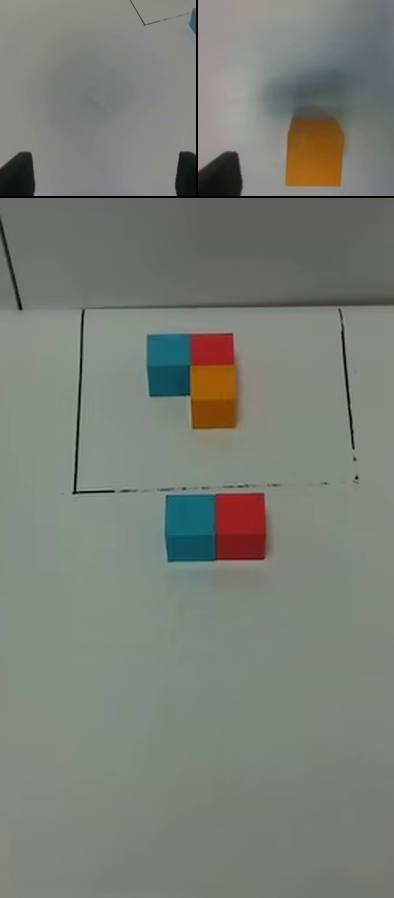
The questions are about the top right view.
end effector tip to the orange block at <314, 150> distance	2.0 in.
